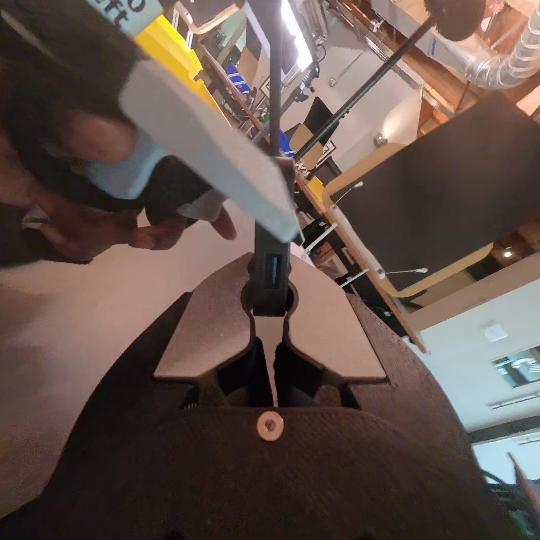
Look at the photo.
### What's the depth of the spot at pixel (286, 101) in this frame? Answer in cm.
80.8 cm.

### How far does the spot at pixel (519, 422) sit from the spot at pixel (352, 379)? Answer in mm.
5514 mm.

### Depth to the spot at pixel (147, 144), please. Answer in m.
0.068 m.

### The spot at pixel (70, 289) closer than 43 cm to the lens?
Yep.

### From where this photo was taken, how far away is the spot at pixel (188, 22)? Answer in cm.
82.3 cm.

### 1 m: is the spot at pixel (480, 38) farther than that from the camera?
Yep.

